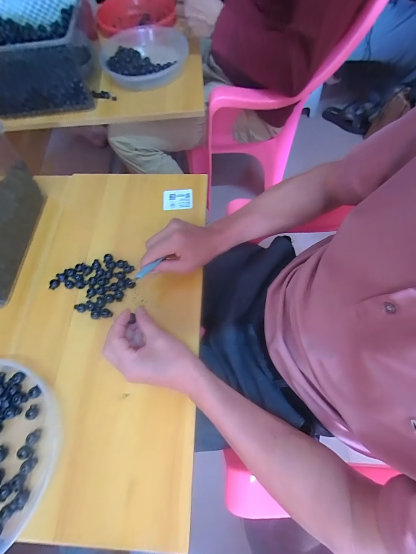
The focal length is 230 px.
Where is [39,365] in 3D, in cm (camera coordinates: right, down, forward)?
(-26.5, 13.9, 36.1)

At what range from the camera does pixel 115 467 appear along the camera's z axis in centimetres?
32.2

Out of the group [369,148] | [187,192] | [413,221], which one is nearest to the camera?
[413,221]

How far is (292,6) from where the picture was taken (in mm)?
534

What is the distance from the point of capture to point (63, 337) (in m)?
0.380

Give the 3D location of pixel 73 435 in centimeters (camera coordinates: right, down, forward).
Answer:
(-19.3, 22.8, 32.9)

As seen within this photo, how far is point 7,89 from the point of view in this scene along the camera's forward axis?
0.560 metres

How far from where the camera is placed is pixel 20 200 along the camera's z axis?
41.4 centimetres

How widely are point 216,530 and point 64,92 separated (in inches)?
47.95

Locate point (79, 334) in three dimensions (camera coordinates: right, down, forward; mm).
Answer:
(-213, 96, 380)

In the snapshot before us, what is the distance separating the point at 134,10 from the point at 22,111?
542mm

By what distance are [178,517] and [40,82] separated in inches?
36.94

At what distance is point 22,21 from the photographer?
0.603 metres

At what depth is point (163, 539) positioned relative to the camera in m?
0.282

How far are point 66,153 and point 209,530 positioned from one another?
178.8cm

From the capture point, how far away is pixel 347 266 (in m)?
0.272

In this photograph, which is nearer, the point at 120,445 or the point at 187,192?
the point at 120,445

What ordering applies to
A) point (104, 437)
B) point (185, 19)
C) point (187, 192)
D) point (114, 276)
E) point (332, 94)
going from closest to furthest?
point (104, 437) < point (114, 276) < point (187, 192) < point (185, 19) < point (332, 94)

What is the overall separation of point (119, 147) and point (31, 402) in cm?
63.8

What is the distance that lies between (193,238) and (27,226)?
0.338m

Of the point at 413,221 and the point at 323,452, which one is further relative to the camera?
the point at 323,452

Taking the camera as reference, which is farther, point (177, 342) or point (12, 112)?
point (12, 112)

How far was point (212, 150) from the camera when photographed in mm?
784
